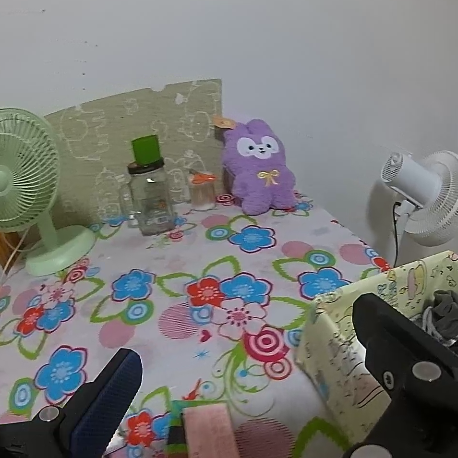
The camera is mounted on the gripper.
From the green desk fan at (x=22, y=175) to the purple plush toy at (x=254, y=153) it is 447 mm.
Edge to edge, the purple plush toy spans 119 mm.
For the purple plush toy versus the green desk fan, the deeper object is the purple plush toy.
